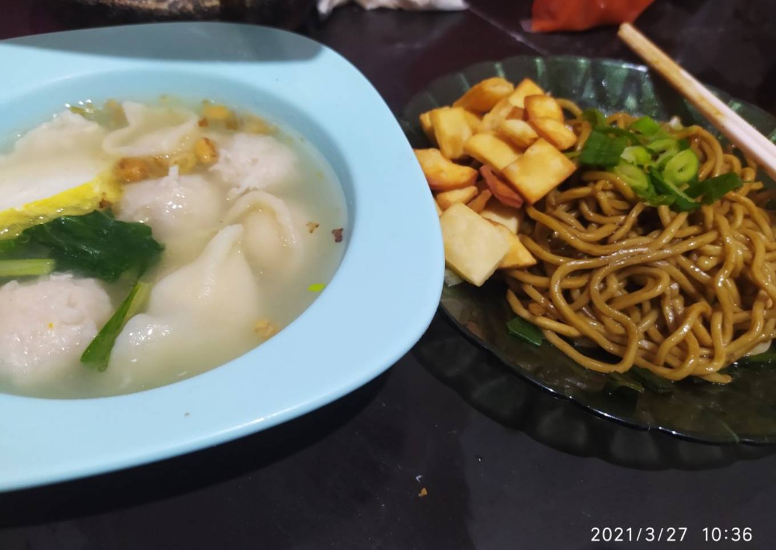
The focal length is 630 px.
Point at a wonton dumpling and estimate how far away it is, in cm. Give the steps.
Pixel: (192, 316)
Edge pixels: (120, 383), (247, 263)
Span in the image = √((247 - 120)² + (383 - 263)²) = 175 px
True span ≈ 5.9 cm
Distance from the camera = focal length × true span / span in the image = 630 × 5.9 / 175 = 21.2 cm
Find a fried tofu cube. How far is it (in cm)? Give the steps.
Pixel: (471, 243)
Edge pixels: (450, 207), (489, 275)
Span in the image = √((489 - 450)² + (275 - 207)²) = 78 px
True span ≈ 3.1 cm
Distance from the camera = focal length × true span / span in the image = 630 × 3.1 / 78 = 25.0 cm
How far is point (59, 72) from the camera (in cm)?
25.4
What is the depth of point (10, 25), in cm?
33.2
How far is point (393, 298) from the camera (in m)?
0.185
